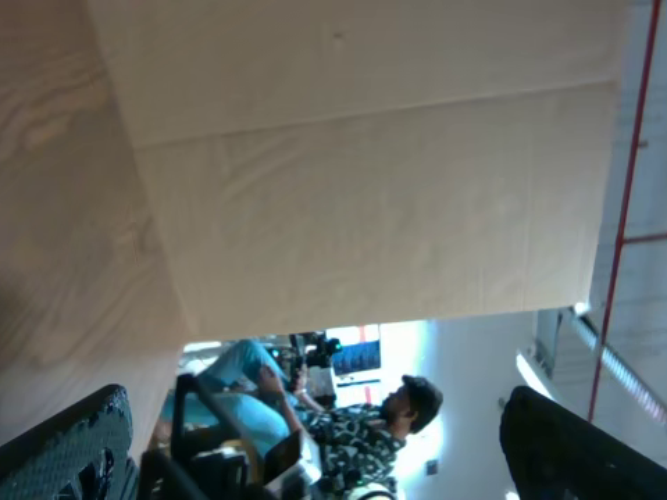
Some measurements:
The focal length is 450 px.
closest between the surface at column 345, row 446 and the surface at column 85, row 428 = the surface at column 85, row 428
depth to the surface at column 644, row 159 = 328cm
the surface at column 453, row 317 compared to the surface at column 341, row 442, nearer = the surface at column 453, row 317
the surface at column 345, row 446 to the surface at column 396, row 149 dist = 179cm
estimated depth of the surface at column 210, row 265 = 84cm
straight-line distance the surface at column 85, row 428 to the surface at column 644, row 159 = 397cm
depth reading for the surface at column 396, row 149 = 74cm
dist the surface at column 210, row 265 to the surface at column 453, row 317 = 48cm
